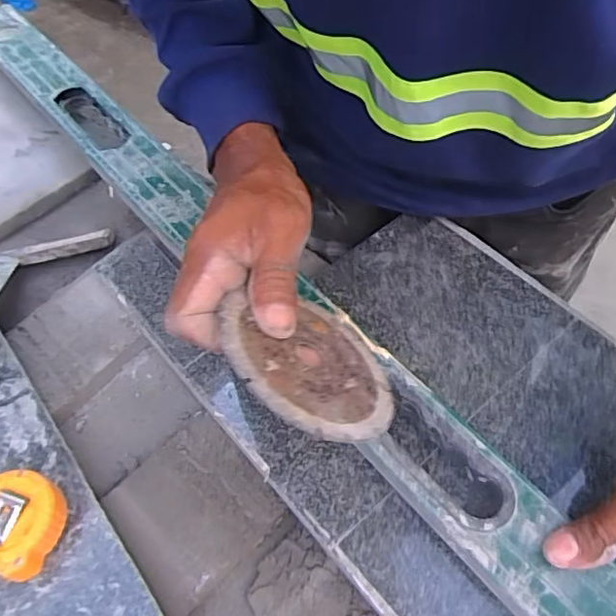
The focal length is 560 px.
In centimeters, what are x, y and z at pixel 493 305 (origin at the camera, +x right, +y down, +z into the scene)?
(14.5, -0.2, 42.9)

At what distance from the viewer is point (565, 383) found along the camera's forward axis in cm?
38.8

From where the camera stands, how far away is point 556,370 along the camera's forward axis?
1.295 ft

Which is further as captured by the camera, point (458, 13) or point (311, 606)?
point (311, 606)

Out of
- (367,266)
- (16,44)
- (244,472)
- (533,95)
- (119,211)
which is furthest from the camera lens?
(16,44)

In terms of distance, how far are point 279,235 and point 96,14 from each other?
2258mm

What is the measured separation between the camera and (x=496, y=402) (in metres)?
0.385

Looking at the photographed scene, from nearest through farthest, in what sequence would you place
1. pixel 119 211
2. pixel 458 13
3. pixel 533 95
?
pixel 458 13, pixel 533 95, pixel 119 211

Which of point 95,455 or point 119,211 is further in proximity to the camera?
point 119,211

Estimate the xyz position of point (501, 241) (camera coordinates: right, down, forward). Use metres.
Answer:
(0.176, -0.060, 0.497)

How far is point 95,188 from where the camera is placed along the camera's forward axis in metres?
0.586

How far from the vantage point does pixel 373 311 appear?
1.434 ft

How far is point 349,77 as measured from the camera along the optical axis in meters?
0.342

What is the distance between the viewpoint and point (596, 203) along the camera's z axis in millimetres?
481

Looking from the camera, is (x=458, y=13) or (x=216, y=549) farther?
(x=216, y=549)

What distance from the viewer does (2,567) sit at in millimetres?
330

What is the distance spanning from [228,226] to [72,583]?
237 millimetres

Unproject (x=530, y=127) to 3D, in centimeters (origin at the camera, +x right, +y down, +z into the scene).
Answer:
(12.5, -10.2, 31.0)

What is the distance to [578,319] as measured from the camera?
1.364ft

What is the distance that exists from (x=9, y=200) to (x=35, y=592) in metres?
0.377

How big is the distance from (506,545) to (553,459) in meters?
0.075

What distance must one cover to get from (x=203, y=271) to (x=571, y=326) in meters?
0.283

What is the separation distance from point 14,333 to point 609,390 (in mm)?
461
